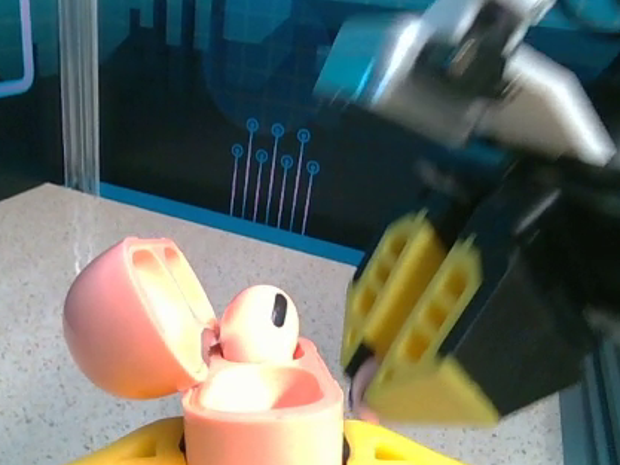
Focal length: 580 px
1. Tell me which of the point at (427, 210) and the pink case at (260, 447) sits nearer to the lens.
pink case at (260, 447)
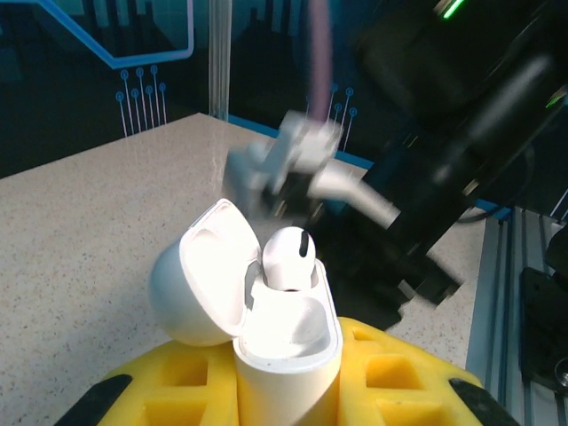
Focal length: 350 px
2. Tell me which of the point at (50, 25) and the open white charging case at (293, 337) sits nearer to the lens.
open white charging case at (293, 337)
